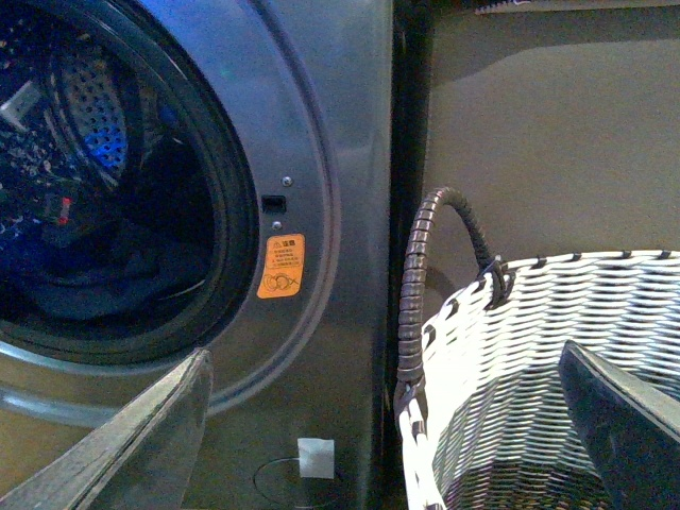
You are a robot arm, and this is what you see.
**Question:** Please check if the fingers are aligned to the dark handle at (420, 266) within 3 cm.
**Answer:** No

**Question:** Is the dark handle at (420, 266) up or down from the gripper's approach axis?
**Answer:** To aim directly at the dark handle at (420, 266), the end effector must shift, in its own frame, down.

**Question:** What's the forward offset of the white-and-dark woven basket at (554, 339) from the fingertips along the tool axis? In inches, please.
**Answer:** About 8.5 in, forward only.

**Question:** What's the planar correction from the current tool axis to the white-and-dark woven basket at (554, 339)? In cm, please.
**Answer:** It's 18.4 cm to the right and 18.2 cm down in the gripper's frame.

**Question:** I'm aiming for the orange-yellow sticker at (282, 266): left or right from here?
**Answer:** Going by the photo, left.

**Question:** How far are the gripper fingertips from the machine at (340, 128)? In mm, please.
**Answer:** I estimate 225 mm.

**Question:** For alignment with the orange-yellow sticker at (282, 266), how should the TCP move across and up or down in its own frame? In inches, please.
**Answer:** To center the orange-yellow sticker at (282, 266) on the tool axis, the gripper moves 2.3 in to the left and 4.4 in down.

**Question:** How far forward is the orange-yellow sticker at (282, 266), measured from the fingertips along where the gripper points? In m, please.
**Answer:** About 0.229 m.

